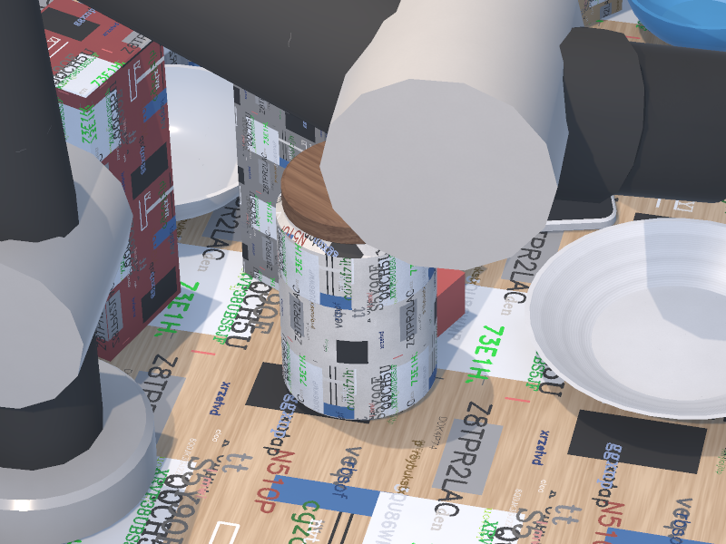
[request] What is the distance between the camera and the point at (390, 335)?
[reply] 1.60 metres.
[request] Compute the depth of the jar located at (348, 308) in camera coordinates.
[reply] 1.58 metres.
[request] I'd like the distance from the camera to the point at (6, 140).
[reply] 1.43 metres.
[request] Which one is more distant from the lens: the point at (309, 139) or the point at (511, 200)?
[reply] The point at (309, 139).
[request] Report the depth value at the point at (7, 430).
[reply] 1.55 metres.
[request] is the camera less than 1 metre away from the point at (603, 400)
(Y/N)
[reply] N.
